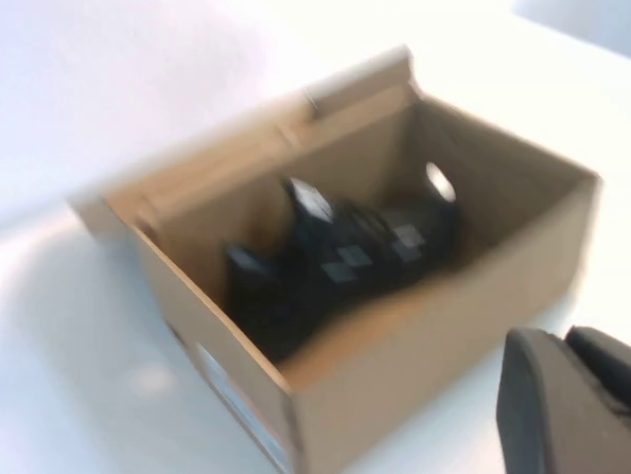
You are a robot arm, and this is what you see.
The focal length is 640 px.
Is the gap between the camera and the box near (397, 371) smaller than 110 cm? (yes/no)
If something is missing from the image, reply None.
Yes
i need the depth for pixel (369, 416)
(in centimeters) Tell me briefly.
Roughly 44.5 cm from the viewpoint.
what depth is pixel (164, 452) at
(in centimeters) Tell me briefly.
53.1 cm.
